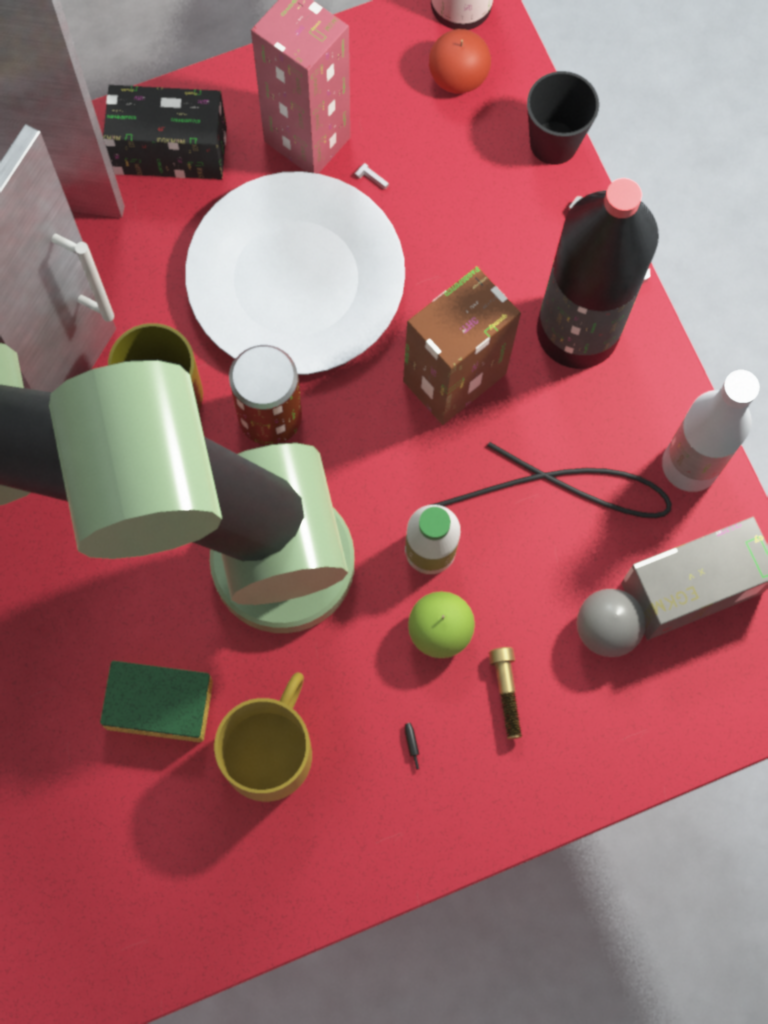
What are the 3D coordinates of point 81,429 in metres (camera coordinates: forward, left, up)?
(1.187, 0.221, 0.060)

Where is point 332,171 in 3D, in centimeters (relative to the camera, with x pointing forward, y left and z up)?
(175.2, 5.6, 36.7)

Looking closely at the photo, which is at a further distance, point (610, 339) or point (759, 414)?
point (759, 414)

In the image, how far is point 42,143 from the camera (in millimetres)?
1311

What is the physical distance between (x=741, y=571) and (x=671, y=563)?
6.7 centimetres

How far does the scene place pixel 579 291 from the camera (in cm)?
151.8

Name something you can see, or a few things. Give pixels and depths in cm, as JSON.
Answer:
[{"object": "bolt", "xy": [507, 689], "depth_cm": 158.3}, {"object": "can", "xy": [266, 394], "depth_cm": 155.4}]

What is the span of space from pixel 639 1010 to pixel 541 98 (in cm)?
118.3

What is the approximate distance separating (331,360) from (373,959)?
2.915ft

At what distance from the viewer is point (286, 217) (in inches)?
68.15

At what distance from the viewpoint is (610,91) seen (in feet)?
8.209

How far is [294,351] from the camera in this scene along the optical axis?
1.684 metres

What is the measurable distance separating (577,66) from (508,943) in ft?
4.325

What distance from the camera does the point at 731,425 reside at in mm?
1497

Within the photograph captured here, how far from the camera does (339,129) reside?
5.634 ft

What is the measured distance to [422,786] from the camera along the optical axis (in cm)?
157.6

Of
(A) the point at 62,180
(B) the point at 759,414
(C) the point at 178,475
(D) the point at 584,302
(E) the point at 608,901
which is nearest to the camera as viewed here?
(C) the point at 178,475

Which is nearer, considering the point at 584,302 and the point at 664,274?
the point at 584,302
